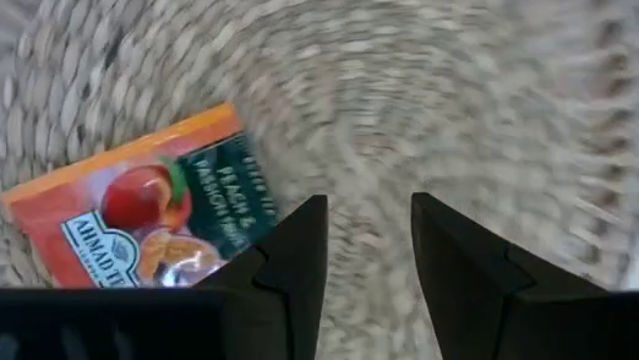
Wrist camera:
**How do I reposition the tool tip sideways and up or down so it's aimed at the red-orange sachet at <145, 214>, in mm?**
74 to the left / 12 down

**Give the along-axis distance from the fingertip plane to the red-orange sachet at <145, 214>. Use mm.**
19

